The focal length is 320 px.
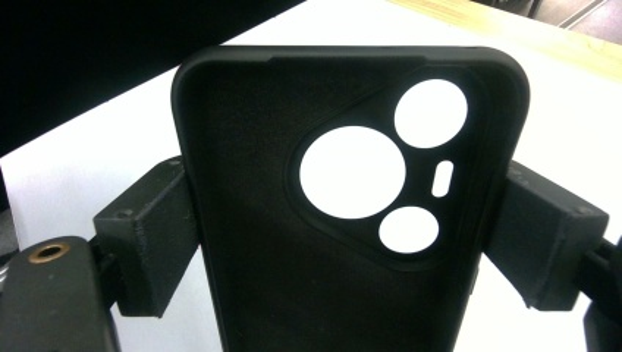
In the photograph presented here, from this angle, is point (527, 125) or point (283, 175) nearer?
point (283, 175)

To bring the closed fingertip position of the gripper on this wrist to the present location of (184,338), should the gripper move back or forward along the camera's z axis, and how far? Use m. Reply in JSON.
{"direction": "forward", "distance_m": 0.095}

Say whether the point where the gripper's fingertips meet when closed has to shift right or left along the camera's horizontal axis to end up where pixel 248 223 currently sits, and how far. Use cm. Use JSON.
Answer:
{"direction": "left", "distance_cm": 2.4}

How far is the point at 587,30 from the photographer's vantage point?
1382mm

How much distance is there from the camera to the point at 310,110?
64mm

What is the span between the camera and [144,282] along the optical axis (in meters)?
0.063

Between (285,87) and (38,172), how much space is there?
384mm

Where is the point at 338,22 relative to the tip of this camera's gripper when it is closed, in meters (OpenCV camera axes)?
(0.028, -0.212, 0.314)

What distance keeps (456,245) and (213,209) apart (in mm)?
60

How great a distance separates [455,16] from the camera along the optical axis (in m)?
0.431

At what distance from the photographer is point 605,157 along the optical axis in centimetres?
24.4

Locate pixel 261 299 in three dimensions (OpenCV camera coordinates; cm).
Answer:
(-1.3, 3.4, 8.8)

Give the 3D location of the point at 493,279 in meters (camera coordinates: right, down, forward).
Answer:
(0.117, 0.066, 0.202)

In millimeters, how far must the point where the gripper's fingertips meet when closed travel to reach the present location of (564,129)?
259

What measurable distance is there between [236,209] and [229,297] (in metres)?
0.028

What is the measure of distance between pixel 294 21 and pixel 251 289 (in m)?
0.438

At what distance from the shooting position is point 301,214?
78 millimetres

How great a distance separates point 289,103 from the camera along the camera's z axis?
0.063m

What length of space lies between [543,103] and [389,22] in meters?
0.210

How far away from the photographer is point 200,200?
75 mm

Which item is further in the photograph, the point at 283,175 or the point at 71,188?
the point at 71,188

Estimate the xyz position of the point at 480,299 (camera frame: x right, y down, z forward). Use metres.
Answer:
(0.105, 0.077, 0.195)

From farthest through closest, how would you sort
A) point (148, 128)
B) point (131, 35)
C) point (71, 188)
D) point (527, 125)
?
point (131, 35)
point (148, 128)
point (71, 188)
point (527, 125)

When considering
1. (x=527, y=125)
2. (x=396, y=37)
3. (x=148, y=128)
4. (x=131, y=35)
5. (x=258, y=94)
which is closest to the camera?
(x=258, y=94)

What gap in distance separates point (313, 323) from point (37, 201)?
0.333 meters

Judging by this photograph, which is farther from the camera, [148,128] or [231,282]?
[148,128]

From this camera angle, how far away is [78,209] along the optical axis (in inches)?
11.32
